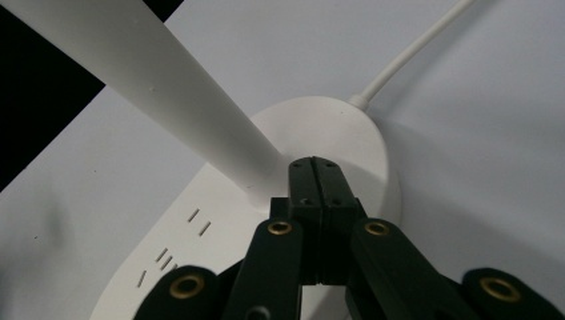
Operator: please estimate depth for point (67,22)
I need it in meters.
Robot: About 0.061 m.
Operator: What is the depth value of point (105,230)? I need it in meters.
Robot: About 0.233 m.
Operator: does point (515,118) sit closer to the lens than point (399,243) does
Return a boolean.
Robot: False
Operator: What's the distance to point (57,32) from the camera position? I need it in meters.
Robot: About 0.063 m.
